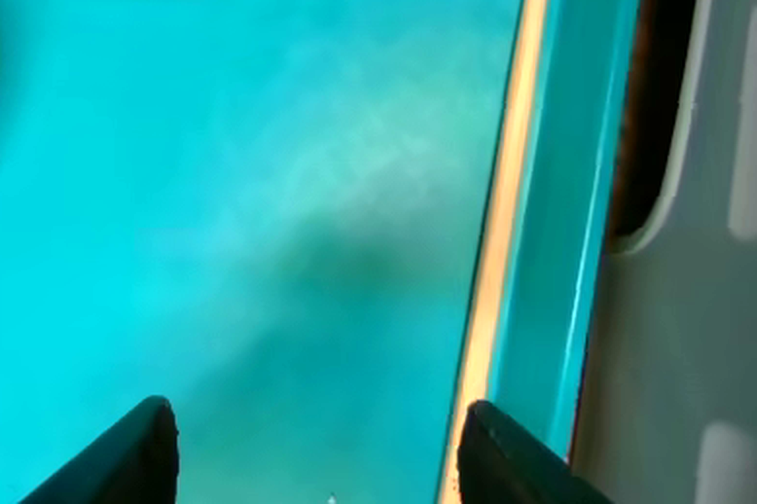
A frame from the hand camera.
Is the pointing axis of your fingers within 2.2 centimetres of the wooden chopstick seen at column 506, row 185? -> no
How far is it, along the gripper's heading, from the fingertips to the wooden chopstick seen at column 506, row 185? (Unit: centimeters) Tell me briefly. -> Approx. 9.1 centimetres.
